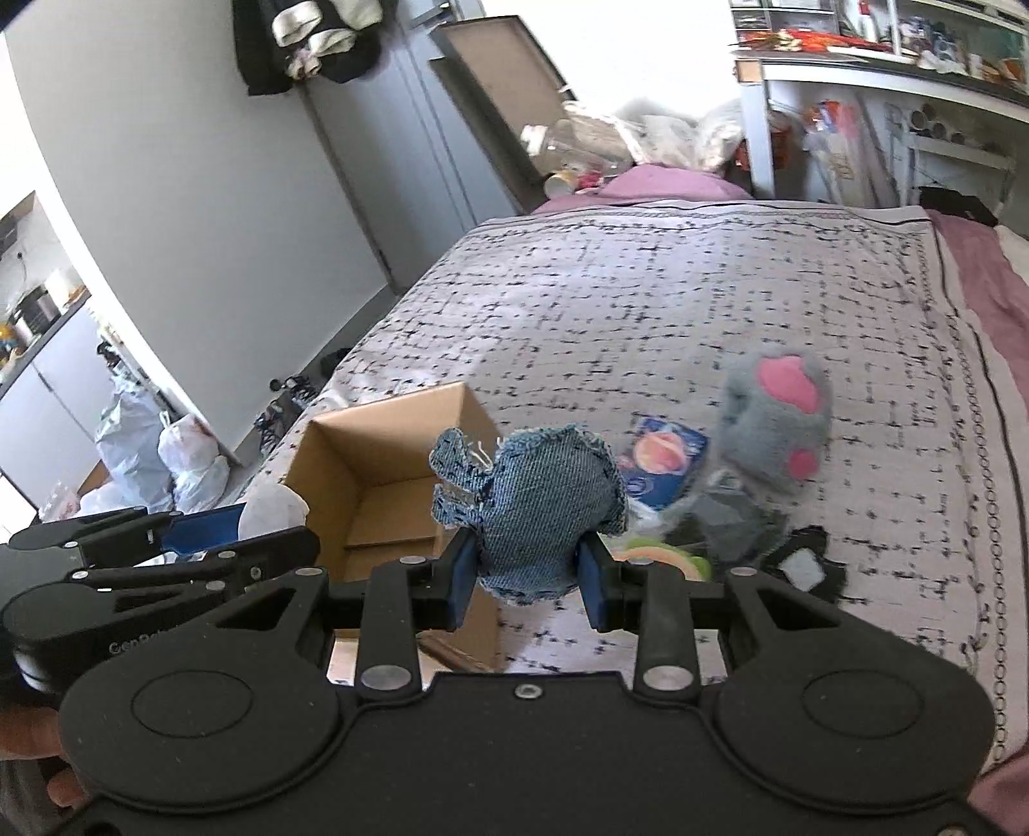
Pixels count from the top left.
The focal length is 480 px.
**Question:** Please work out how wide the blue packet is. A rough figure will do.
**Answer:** roughly 5 cm

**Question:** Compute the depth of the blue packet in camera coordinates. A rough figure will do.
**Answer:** roughly 33 cm

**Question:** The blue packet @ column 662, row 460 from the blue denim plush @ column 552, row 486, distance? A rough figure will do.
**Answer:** roughly 22 cm

